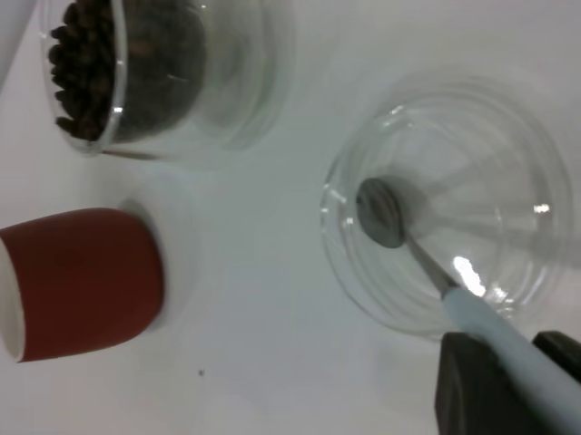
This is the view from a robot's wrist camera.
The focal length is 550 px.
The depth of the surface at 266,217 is 27.6cm.
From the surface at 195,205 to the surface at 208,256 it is 3.1cm.
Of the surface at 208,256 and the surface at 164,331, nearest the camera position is the surface at 208,256.
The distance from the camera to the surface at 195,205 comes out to 32.5cm.
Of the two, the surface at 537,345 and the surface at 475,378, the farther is the surface at 537,345.
